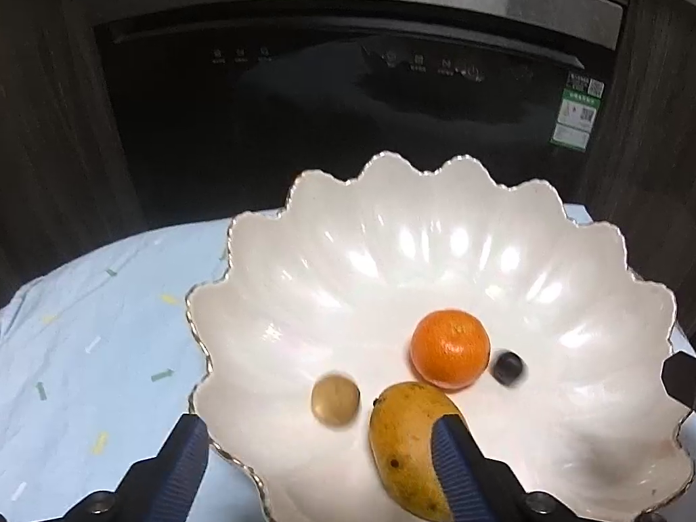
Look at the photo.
In a right-to-left scan of the image, is the small dark fruit at <507, 365> met before or after the midpoint? Answer in JSON. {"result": "before"}
To centre the pale blue cloth at <67, 355> by trimming the frame, which side should I trim, left or right? Answer in JSON. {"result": "right"}
After a quarter turn clockwise of the image, which of the yellow mango at <409, 456> or the tangerine at <449, 349> lies closer to the left edge? Answer in JSON. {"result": "the yellow mango"}
If the tangerine at <449, 349> is dragged toward the small tan fruit at <336, 399>, which side of the tangerine at <449, 349> leads, left or right? Answer in JSON. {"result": "left"}
If the camera pans left, will the pale blue cloth at <67, 355> drift toward the middle of the frame? Answer in JSON. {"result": "yes"}
